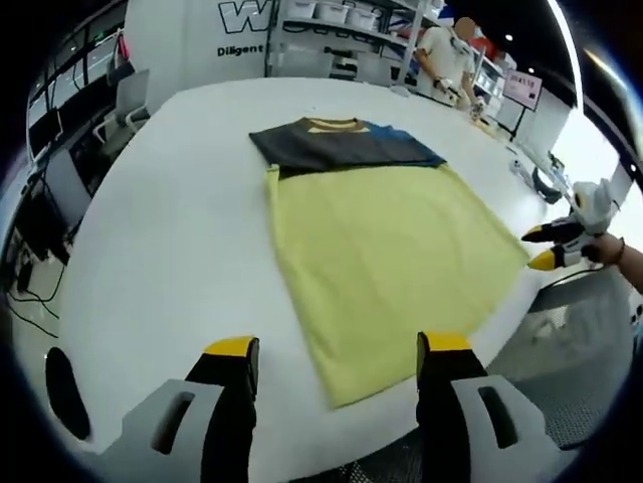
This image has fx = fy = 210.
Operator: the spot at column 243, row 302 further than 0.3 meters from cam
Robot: Nope.
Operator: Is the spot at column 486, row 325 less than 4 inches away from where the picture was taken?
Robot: Nope.
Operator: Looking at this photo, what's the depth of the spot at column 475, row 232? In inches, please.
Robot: 9.8 inches.
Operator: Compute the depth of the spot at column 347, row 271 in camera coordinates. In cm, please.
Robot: 18.3 centimeters.
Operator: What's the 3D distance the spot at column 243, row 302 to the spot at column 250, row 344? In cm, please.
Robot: 7.1 centimeters.
